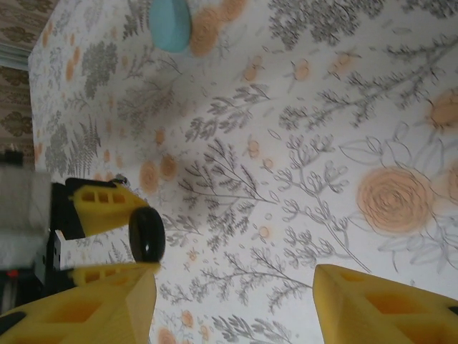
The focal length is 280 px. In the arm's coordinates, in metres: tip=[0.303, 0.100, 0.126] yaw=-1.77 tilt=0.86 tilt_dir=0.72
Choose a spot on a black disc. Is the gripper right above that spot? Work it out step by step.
Black disc: at (147, 232)
Spot straight below the gripper: (355, 231)
Gap right in the image ≈ -0.134 m
Gap up in the image ≈ -0.005 m
Image right, in the arm's axes = (cos(yaw), sin(yaw)) = (cos(-1.77), sin(-1.77)) = (-0.198, -0.980)
Image up, in the arm's axes = (-sin(yaw), cos(yaw)) = (0.980, -0.198)
Move = gap right × image right + gap up × image up = -0.134 × (-0.198, -0.980) + (-0.005) × (0.980, -0.198) = (0.022, 0.132) m
Goal = tip + move = (0.303, 0.100) + (0.022, 0.132) = (0.325, 0.232) m
Distance to move = √(0.022² + 0.132²) = 0.134 m
Lined up (within 0.02 m)? 0.134 ≥ 0.02, so no
